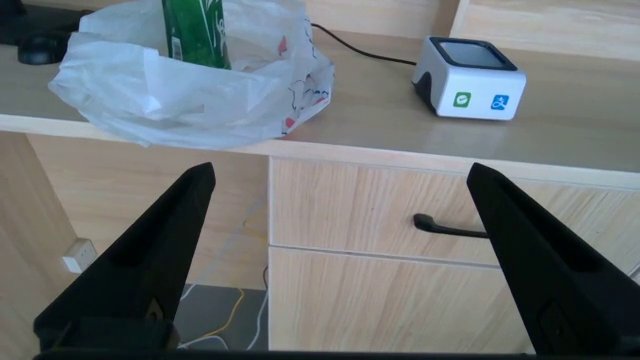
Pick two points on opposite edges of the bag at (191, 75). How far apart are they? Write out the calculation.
Actual span ≈ 22.1 cm
Edge pixels: (58, 75), (333, 75)
Apparent span = 333 - 58 = 275 px
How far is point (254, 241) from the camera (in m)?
1.03
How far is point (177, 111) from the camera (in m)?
0.21
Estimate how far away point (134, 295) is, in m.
0.07
